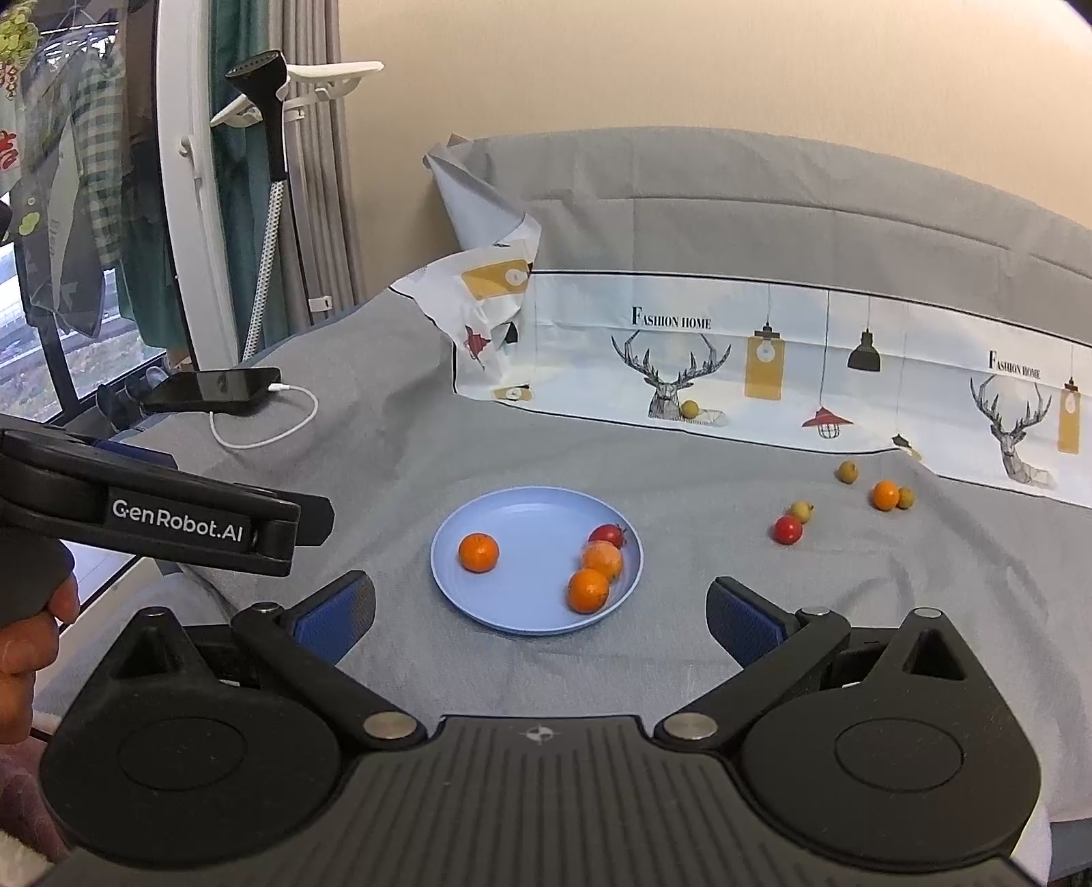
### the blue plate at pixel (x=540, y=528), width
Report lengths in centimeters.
That'd be about 19.4 centimeters.

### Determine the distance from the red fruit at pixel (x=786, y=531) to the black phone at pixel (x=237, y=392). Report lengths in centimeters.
About 57.1 centimeters apart.

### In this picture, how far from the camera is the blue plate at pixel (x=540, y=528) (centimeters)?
Approximately 51.9 centimeters.

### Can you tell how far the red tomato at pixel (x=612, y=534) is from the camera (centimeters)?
47.9 centimeters, roughly.

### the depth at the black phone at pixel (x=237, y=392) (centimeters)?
The camera is 43.5 centimeters from the black phone at pixel (x=237, y=392).

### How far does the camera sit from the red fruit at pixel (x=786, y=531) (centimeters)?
It's roughly 48.3 centimeters from the lens.

